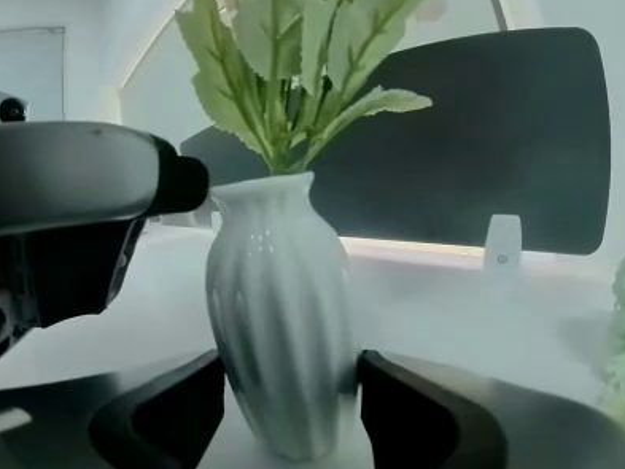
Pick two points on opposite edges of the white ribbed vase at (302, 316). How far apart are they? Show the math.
True span: about 4.7 cm
Edges: (213, 327), (352, 311)
Span in pixels = sqrt((352 - 213)^2 + (327 - 311)^2) = 140 px
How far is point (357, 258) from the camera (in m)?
0.323
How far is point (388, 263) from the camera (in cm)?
29.3
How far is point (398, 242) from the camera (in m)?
0.307
